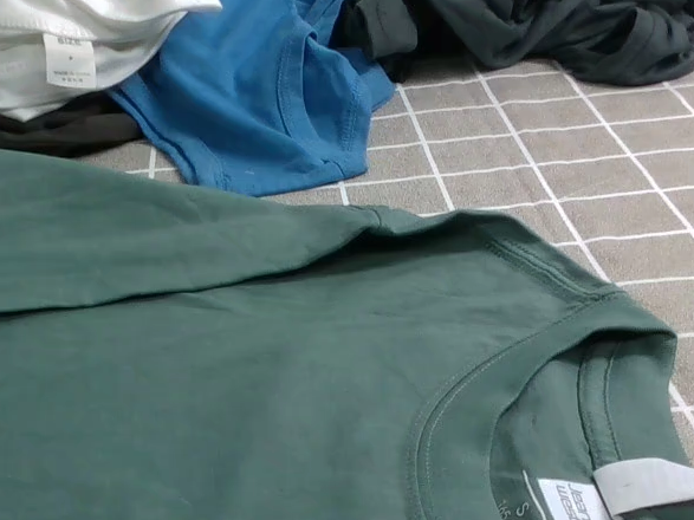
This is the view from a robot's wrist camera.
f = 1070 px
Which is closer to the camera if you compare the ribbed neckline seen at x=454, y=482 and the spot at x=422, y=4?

the ribbed neckline seen at x=454, y=482

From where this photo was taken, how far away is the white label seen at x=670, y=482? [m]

0.355 metres

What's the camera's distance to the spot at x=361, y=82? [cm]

59.2 centimetres

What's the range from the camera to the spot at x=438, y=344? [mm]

427 millimetres

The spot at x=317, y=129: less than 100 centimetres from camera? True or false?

true

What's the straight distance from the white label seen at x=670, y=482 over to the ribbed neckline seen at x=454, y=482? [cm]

7.0 centimetres

